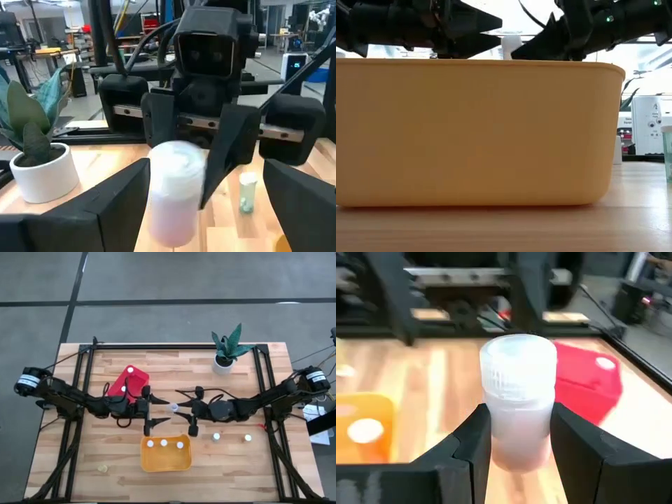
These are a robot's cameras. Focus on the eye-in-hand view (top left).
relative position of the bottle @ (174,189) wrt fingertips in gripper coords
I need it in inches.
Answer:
0.7 in left, 0.5 in down and 0.0 in back
